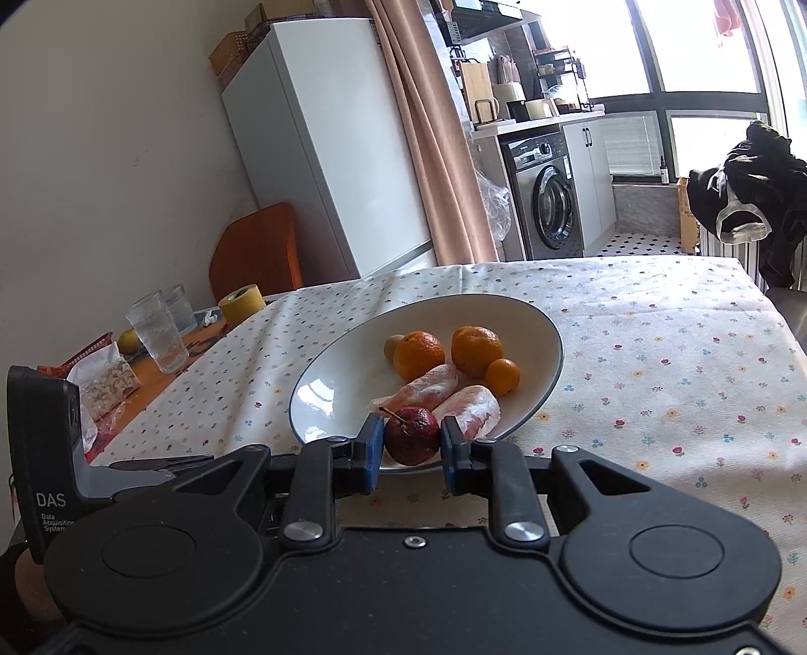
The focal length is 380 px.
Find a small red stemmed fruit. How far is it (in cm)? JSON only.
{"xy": [412, 436], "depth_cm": 12.4}
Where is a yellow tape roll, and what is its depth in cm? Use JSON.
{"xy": [242, 305], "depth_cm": 59.7}
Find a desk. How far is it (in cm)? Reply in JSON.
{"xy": [656, 323], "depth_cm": 28.2}
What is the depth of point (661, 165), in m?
1.992
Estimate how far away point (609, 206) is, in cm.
227.4
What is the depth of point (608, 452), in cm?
19.6
